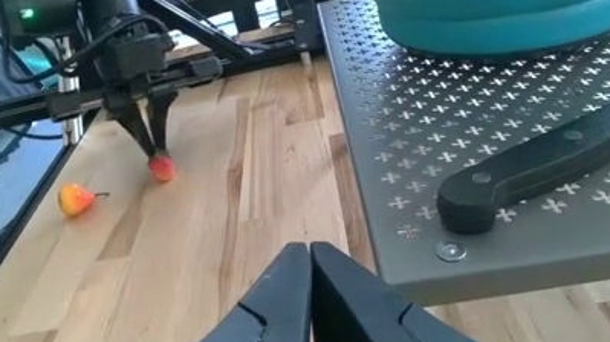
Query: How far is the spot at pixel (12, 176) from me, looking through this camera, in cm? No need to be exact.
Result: around 248 cm
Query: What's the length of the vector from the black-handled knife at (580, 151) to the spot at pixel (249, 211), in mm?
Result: around 293 mm
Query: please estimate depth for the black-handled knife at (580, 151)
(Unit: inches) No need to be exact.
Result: around 7 in
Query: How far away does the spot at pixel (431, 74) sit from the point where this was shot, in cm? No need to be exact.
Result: around 27 cm
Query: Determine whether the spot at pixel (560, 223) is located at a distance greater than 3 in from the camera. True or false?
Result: true
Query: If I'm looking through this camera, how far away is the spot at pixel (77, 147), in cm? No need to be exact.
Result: around 60 cm
